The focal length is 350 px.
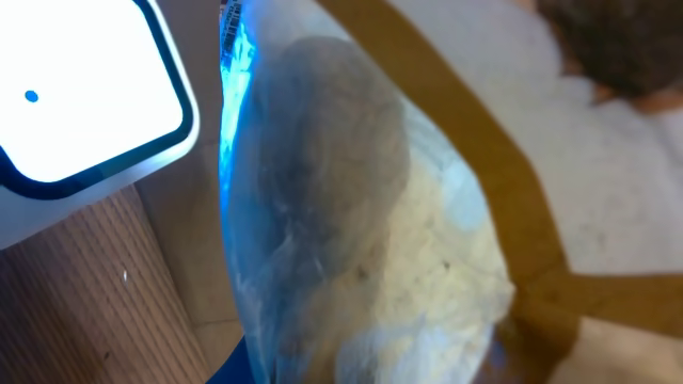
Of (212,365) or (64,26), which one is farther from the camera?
(212,365)

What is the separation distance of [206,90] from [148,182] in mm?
81

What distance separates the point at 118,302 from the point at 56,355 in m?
0.04

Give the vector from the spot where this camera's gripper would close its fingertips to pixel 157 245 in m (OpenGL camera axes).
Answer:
(-0.132, -0.006, -0.157)

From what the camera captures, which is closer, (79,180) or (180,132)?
(79,180)

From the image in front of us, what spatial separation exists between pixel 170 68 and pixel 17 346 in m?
0.15

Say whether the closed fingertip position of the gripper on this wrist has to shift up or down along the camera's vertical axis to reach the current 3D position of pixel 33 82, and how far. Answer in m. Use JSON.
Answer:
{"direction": "up", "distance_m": 0.072}

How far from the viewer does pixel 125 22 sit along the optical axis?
143 mm

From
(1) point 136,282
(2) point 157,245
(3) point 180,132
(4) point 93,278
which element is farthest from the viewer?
(2) point 157,245

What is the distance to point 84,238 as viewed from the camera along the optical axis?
0.651 feet

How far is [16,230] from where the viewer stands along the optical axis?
112 mm

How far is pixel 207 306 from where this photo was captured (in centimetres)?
28.8

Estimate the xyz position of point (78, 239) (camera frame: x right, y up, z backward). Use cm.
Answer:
(-14.7, -2.8, -19.4)

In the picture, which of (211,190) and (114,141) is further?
(211,190)

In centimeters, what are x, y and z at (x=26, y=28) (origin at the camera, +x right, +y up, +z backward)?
(-10.5, 5.4, -11.5)

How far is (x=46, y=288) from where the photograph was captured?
173 mm

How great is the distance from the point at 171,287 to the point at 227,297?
0.05m

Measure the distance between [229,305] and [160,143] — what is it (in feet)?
0.58

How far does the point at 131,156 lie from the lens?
0.473ft

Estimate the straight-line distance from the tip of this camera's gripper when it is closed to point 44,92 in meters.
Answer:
0.12

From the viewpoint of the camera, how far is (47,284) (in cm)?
17.4

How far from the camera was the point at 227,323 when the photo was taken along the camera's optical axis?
0.998 ft

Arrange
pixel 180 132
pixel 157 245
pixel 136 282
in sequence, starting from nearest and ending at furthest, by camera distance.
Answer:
pixel 180 132 → pixel 136 282 → pixel 157 245

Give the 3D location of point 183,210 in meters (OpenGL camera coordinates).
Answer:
(-0.119, -0.015, -0.265)

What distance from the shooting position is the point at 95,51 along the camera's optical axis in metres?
0.13
